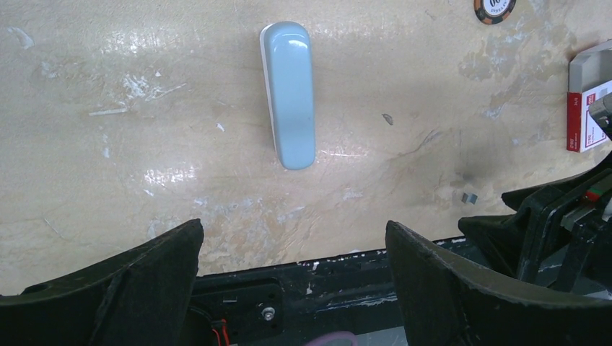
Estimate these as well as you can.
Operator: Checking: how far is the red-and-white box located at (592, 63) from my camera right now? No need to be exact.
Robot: About 300 millimetres
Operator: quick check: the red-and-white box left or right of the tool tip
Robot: Right
